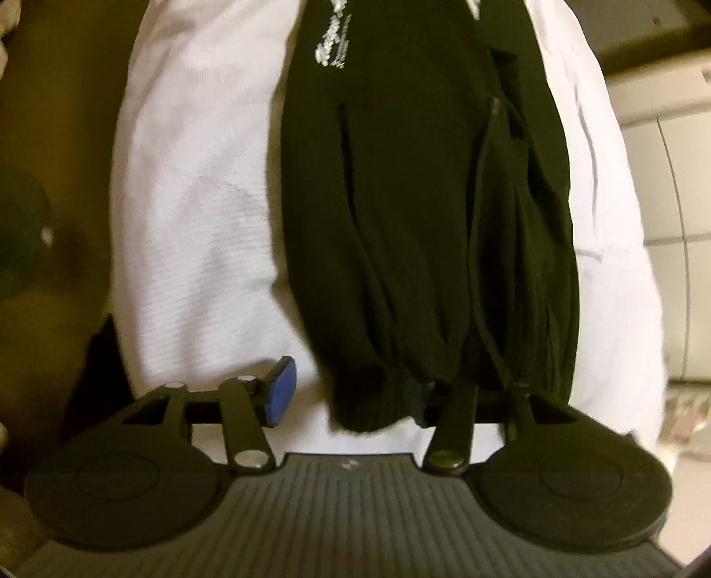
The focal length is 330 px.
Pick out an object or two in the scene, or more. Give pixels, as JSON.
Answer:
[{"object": "black garment", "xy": [400, 200]}, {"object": "white cloth", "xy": [199, 200]}]

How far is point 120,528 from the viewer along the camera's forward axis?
0.108 ft

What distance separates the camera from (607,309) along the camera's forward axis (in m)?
0.383

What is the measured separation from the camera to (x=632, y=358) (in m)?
0.416

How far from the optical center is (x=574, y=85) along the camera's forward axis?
0.503 m

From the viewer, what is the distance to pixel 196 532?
0.128ft

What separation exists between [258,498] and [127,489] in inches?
1.05

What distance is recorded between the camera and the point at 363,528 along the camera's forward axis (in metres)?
0.045

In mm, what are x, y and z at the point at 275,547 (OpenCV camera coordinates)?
(-12, 40, 39)

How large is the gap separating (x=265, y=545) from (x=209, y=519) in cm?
1.1

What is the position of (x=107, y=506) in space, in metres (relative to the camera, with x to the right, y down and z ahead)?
(-0.043, 0.038, 0.037)

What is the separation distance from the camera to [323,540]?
4.2cm

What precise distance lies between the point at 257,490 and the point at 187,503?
14mm

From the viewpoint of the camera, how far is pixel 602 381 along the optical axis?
0.363 meters
